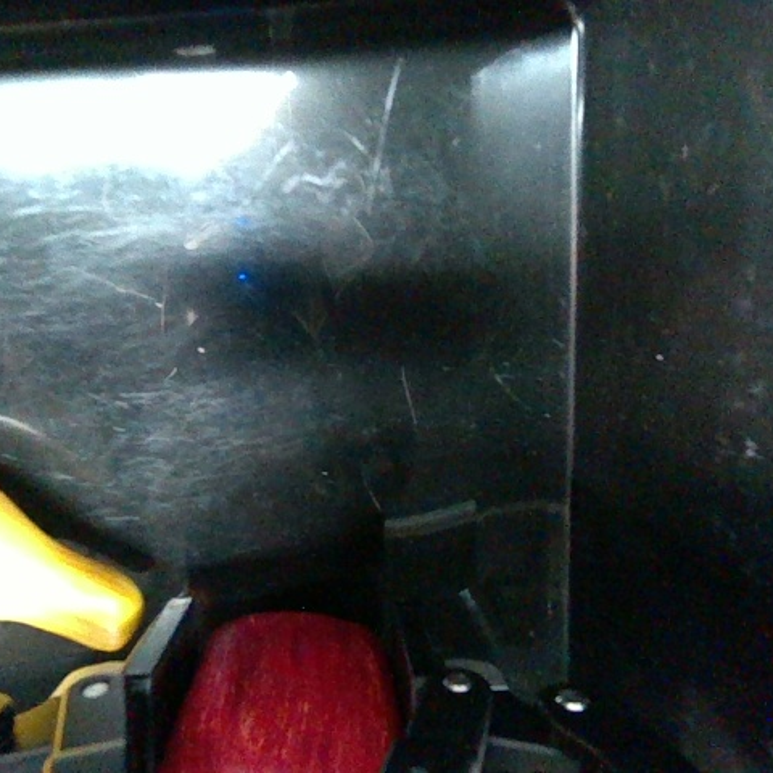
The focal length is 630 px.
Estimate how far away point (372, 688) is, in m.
0.126
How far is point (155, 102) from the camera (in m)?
0.133
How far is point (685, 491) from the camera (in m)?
0.128
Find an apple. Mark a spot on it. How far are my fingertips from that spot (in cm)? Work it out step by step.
Where the fingertips would meet: pixel (294, 629), depth ≈ 16.4 cm
Apple: pixel (281, 696), depth ≈ 12.1 cm
Forward = object depth - fingertip depth = 12.1 - 16.4 = -4.3 cm
Right of the fingertips ≈ 0.0 cm
Down from the fingertips ≈ -0.3 cm
Straight-line distance = √(forward² + right² + down²) = √((-4.3)² + 0.0² + (-0.3)²) = 4.3 cm
